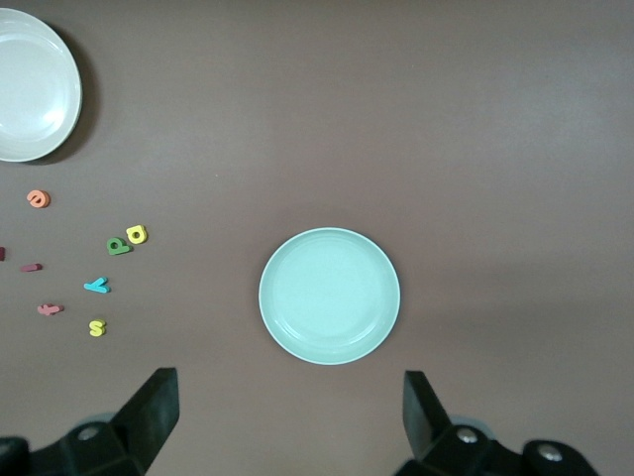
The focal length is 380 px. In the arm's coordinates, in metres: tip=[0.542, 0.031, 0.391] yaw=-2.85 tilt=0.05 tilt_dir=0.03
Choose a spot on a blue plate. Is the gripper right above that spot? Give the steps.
Blue plate: pixel (329, 285)
Spot straight below the gripper: (322, 253)
Gap right in the image ≈ 0.009 m
Gap up in the image ≈ -0.046 m
Image right, in the arm's axes = (cos(yaw), sin(yaw)) = (cos(-2.85), sin(-2.85)) = (-0.958, -0.287)
Image up, in the arm's axes = (-sin(yaw), cos(yaw)) = (0.287, -0.958)
Move = gap right · image right + gap up · image up = 0.009 · (-0.958, -0.287) + (-0.046) · (0.287, -0.958) = (-0.022, 0.041) m
New position = tip + move = (0.542, 0.031) + (-0.022, 0.041) = (0.520, 0.072) m
Distance to move = √((-0.022)² + 0.041²) = 0.047 m
Lined up (within 0.02 m)? 0.047 ≥ 0.02, so no
